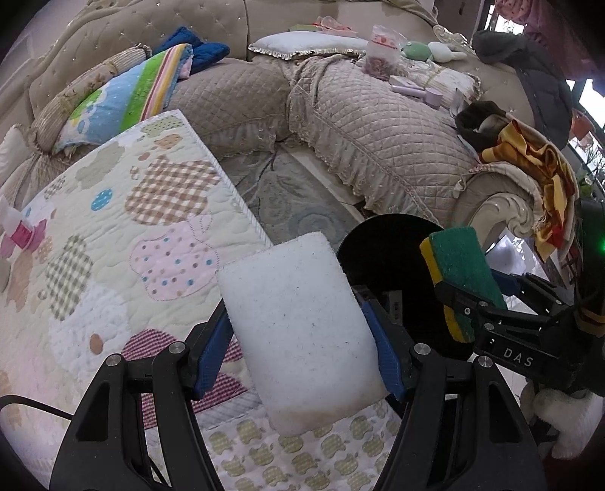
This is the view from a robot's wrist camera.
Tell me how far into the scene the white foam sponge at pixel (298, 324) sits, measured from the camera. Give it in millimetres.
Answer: 94 mm.
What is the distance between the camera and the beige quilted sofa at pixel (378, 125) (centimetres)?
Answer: 63.0 cm.
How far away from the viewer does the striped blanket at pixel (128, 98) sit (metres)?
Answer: 0.551 m.
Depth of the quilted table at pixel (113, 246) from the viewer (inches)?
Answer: 8.0 in.
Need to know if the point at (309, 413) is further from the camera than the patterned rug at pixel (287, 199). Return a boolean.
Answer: False
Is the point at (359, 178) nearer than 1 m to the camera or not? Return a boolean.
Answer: True
